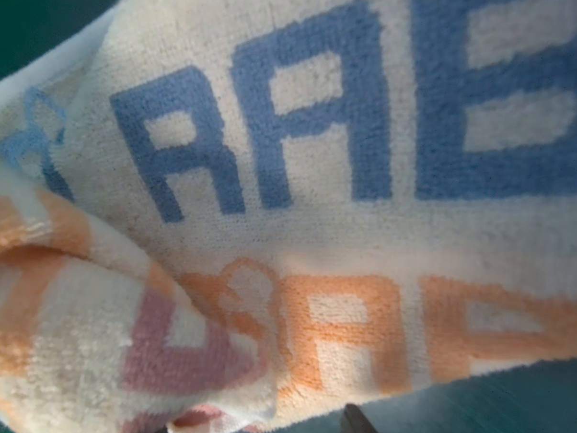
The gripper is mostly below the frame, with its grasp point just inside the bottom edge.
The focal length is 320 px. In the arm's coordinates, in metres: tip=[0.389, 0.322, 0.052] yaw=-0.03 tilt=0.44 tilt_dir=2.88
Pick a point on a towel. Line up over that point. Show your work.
Towel: pixel (399, 166)
Where the gripper would land: (250, 413)
Error right in the picture ~ 0.031 m
Error up in the picture ~ 0.070 m
Picture right, in the arm's axes = (cos(yaw), sin(yaw)) = (cos(-0.03), sin(-0.03)) = (1.000, -0.030)
Picture up, in the arm's axes = (-sin(yaw), cos(yaw)) = (0.030, 1.000)
Move = error right * picture right + error up * picture up = 0.031 * (1.000, -0.030) + 0.070 * (0.030, 1.000) = (0.033, 0.069) m
Goal = tip + move = (0.389, 0.322) + (0.033, 0.069) = (0.422, 0.391) m
Length of the move = sqrt(0.033**2 + 0.069**2) = 0.076 m
Lined up before moving (within 0.02 m)? 0.076 >= 0.02, so no
